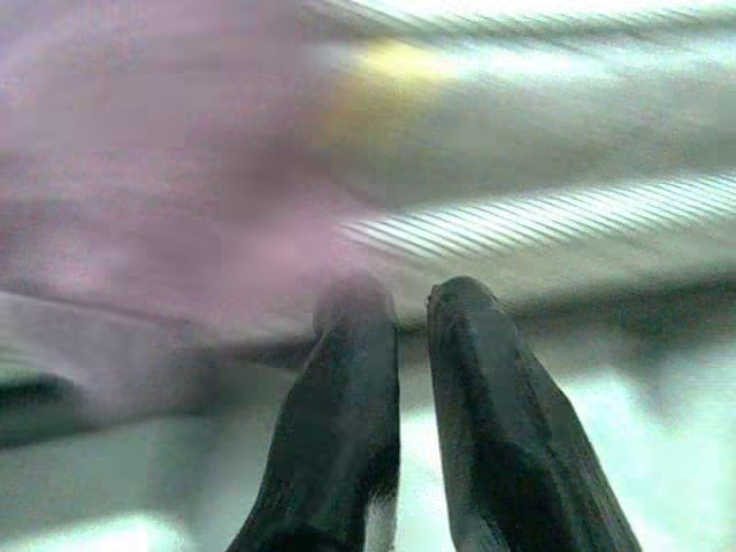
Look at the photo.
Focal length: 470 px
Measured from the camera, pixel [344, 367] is 67 millimetres away.
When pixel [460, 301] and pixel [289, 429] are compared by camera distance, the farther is pixel [460, 301].
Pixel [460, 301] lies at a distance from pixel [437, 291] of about 12 millimetres.
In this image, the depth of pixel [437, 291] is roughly 94 millimetres.
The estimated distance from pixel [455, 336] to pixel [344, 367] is 19 millimetres.
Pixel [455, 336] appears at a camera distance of 74 millimetres.
